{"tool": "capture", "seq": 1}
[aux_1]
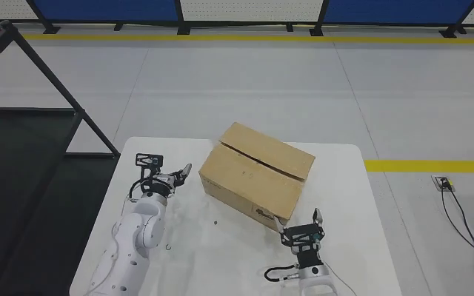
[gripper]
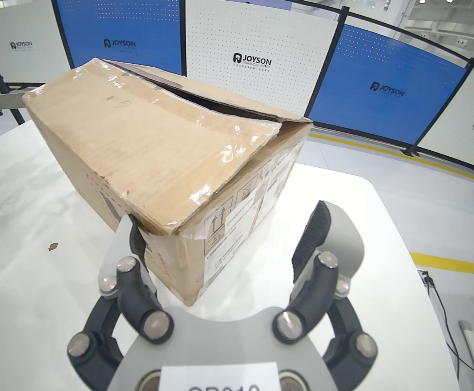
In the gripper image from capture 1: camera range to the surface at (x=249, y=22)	1.59m
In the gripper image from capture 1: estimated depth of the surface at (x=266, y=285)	0.25m
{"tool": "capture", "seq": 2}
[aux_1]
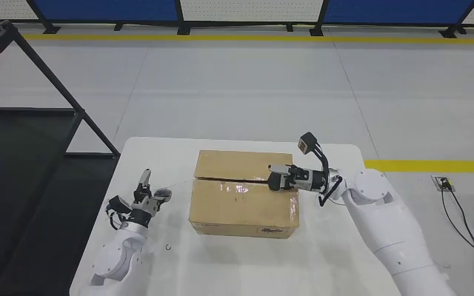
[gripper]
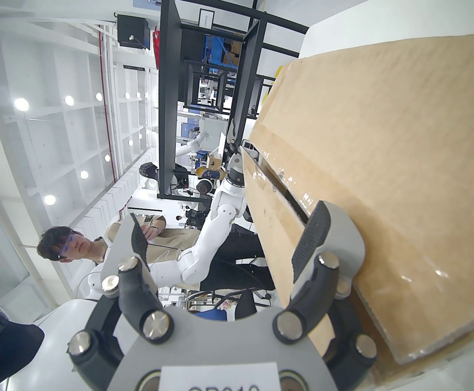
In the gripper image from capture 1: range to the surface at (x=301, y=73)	1.86m
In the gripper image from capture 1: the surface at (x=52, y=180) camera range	0.34m
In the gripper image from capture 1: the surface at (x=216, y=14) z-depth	1.57m
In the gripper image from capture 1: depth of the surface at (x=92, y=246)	0.26m
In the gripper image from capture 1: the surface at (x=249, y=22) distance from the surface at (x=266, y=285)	2.31m
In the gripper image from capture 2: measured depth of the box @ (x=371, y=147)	0.09m
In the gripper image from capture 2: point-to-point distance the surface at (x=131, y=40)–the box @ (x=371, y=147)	4.54m
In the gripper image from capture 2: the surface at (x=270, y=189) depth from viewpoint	0.20m
